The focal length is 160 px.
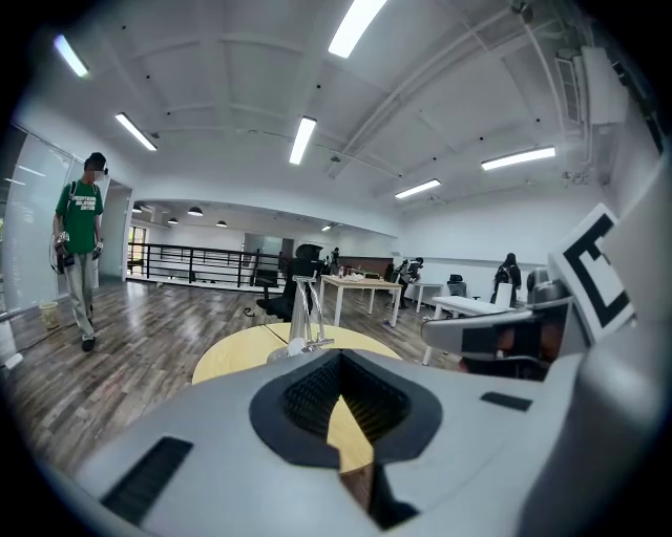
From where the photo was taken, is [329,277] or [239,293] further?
[239,293]

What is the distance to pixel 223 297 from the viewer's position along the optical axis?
2917 mm

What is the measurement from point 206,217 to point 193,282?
293.7cm

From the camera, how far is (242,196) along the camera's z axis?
3378mm

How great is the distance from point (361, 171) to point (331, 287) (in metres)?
3.969

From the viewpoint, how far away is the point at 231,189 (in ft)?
10.647

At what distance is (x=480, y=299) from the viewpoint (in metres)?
2.910

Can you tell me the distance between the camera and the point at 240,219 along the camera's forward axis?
5071mm

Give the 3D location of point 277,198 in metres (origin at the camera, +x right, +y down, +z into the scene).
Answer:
(-1.561, -1.838, 3.721)

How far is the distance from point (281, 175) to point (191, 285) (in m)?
3.649

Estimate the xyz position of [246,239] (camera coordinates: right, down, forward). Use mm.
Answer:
(-3367, -1114, 5254)

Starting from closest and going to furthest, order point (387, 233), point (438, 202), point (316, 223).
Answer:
point (438, 202) → point (387, 233) → point (316, 223)

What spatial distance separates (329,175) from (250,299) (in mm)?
3821

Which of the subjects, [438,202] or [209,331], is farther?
[438,202]

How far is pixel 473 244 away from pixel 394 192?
2.560 metres

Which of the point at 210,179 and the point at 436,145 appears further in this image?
the point at 210,179

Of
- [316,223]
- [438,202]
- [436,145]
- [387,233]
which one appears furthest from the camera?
[316,223]

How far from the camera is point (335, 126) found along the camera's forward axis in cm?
243.4

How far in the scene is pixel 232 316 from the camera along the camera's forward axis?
2143 millimetres

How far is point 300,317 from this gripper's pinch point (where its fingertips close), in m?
0.281

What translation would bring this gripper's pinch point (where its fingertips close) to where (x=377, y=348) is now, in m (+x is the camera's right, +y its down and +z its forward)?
(0.136, 0.239, 0.434)

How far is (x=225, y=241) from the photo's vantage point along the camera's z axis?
5078 mm

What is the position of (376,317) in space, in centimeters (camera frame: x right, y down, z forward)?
(77.0, 96.4, 310.5)

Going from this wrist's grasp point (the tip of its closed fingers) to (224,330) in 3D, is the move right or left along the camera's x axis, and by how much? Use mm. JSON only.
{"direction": "left", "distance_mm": 1444}

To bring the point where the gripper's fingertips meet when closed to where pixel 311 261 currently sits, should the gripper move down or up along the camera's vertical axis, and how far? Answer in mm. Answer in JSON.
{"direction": "up", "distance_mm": 140}

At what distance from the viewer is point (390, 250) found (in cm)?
572.0

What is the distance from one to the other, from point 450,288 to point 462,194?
2.522 m
